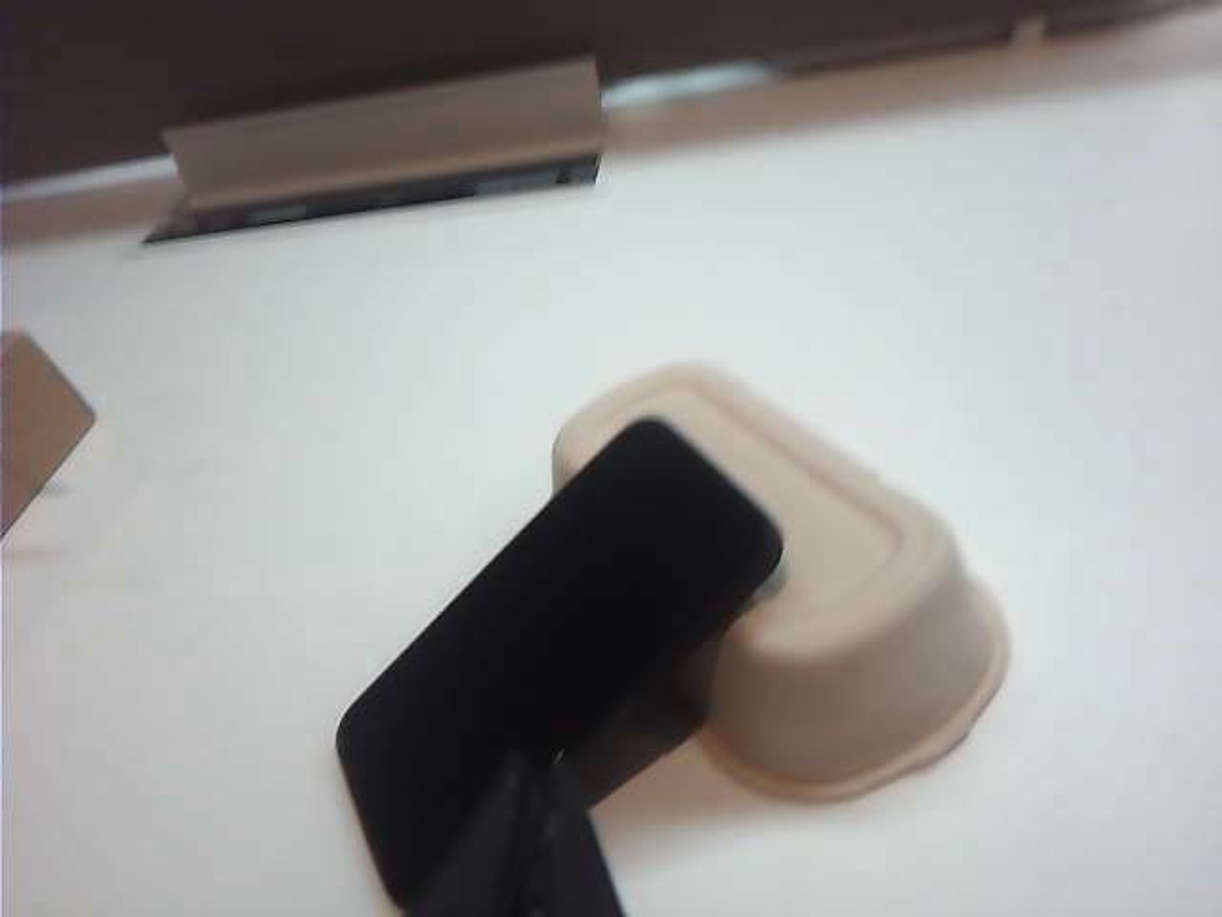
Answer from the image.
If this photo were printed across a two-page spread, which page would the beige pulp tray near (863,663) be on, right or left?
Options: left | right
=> right
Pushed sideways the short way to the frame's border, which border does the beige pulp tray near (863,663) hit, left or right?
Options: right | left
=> right
